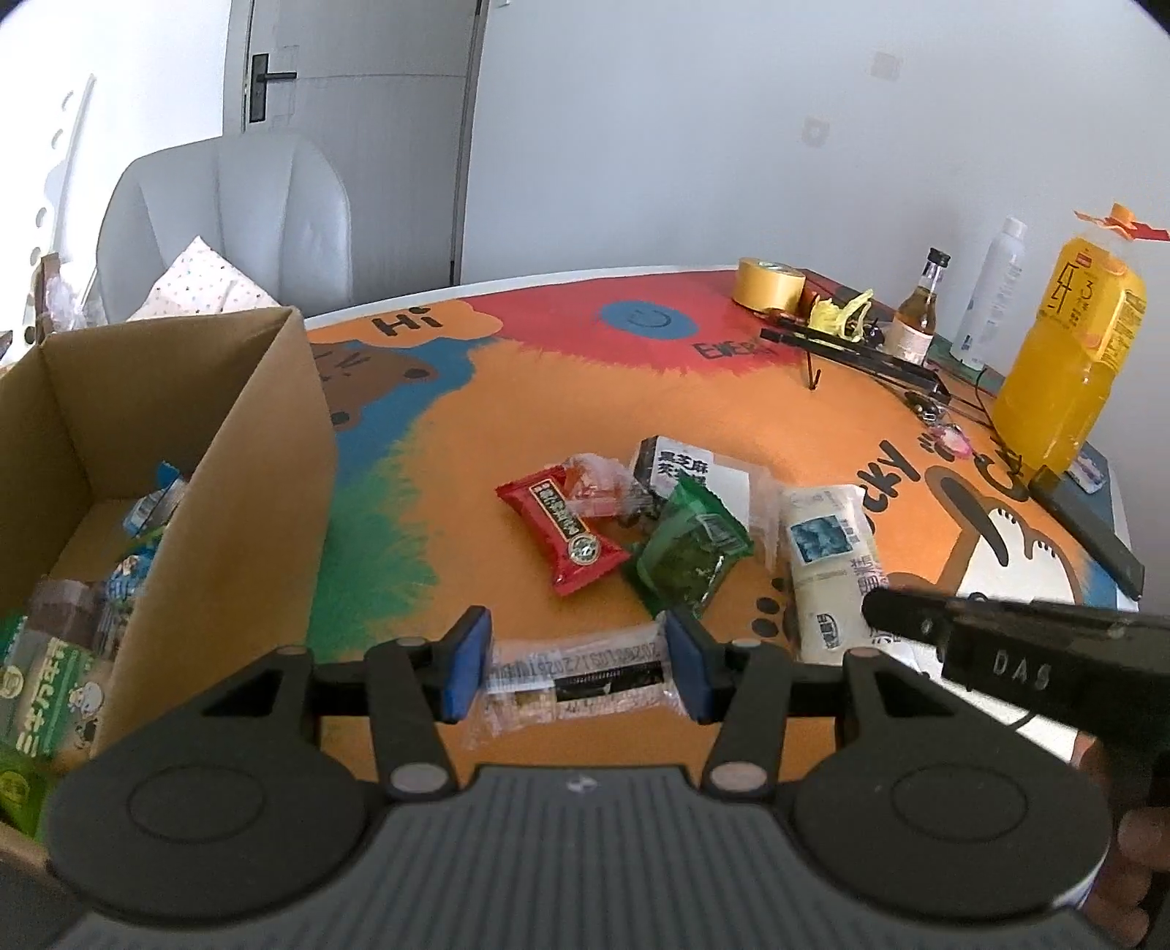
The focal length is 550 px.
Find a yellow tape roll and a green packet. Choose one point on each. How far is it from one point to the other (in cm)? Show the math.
Yellow tape roll: at (765, 285), depth ≈ 54.4 cm
Green packet: at (696, 542), depth ≈ 22.3 cm
Offset in the image plane ≈ 29.2 cm
Depth offset = 54.4 - 22.3 = 32.1 cm
Total distance = sqrt(offset in the image plane^2 + depth offset^2) = sqrt(29.2^2 + 32.1^2) = 43.4 cm
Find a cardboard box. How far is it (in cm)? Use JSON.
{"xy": [225, 381], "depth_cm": 19.1}
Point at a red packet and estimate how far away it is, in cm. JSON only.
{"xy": [583, 555], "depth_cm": 22.9}
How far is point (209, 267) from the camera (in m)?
0.69
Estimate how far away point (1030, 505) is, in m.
0.35
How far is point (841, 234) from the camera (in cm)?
81.3
